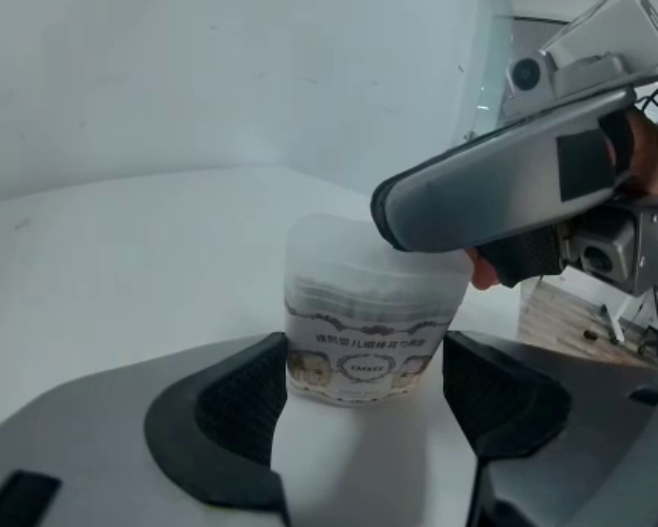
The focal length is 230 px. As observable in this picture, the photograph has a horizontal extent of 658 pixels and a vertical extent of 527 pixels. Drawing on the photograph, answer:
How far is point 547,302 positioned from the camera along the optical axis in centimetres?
141.1

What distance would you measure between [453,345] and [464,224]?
51mm

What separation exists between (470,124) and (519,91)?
1.745 m

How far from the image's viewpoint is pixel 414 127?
907 millimetres

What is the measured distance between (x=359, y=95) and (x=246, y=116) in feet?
1.301

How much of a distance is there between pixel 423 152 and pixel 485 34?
3.562 ft

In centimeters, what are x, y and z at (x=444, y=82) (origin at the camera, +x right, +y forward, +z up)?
(57.8, 88.2, 93.2)

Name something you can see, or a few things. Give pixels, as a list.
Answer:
- translucent lid (343, 249)
- clear round cotton swab container (366, 329)

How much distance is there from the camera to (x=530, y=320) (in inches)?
49.84

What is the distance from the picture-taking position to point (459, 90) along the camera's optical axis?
39.69 inches

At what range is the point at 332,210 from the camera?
0.361m

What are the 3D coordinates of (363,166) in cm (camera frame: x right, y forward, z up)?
(12.5, 81.5, 36.5)

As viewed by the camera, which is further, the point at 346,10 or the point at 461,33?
the point at 461,33

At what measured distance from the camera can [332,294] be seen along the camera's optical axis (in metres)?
0.073

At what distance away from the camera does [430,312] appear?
7.2 cm

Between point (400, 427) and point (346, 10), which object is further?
point (346, 10)

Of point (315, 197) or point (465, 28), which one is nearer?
point (315, 197)

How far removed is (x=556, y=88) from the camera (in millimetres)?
58
